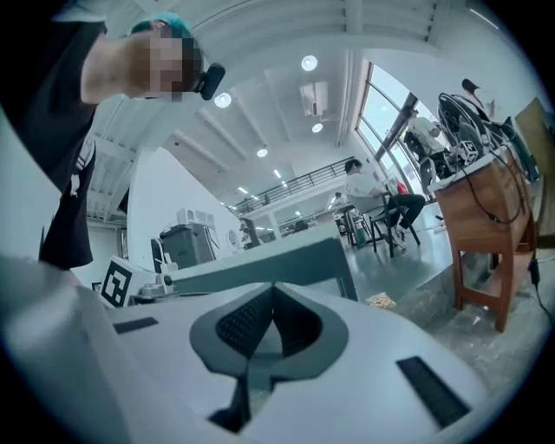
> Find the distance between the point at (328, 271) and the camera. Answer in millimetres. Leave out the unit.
251
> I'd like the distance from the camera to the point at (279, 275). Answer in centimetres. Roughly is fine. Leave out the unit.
28
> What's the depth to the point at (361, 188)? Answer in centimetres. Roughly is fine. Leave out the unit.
118
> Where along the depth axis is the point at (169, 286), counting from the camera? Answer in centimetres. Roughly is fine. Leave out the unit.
16
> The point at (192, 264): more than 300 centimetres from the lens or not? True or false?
false
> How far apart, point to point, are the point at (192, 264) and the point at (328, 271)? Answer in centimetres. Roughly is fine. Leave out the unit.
153
